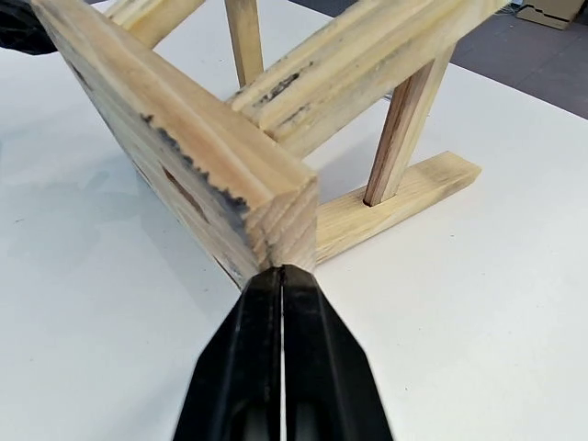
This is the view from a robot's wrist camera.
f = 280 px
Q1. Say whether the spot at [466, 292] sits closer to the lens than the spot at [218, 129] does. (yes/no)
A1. no

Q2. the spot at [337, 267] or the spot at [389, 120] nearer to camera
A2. Of the spot at [337, 267] and the spot at [389, 120], the camera is closer to the spot at [389, 120].

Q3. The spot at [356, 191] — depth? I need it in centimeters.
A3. The distance from the camera to the spot at [356, 191] is 24.2 cm.

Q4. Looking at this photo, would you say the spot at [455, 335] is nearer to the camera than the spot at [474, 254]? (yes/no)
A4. yes

